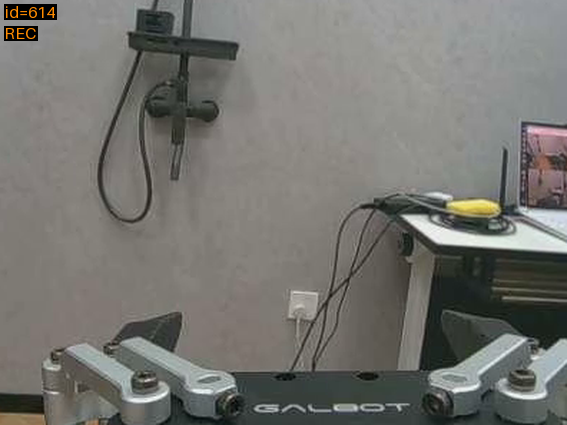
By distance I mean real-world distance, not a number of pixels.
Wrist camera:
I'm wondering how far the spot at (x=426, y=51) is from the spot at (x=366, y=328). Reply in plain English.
About 83 cm, straight-line.
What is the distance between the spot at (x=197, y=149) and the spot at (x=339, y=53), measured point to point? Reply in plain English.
Roughly 48 cm.
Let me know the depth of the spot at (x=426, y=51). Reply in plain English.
The spot at (x=426, y=51) sits about 158 cm away.
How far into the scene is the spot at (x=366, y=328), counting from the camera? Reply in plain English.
Maybe 172 cm.
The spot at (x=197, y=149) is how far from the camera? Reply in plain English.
Roughly 158 cm from the viewpoint.
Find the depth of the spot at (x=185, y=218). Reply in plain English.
It's about 162 cm away.
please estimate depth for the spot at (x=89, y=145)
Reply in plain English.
Roughly 155 cm.
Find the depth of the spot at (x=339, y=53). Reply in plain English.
Its depth is about 156 cm.
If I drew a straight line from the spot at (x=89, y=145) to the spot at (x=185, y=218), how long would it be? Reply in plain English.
About 33 cm, straight-line.
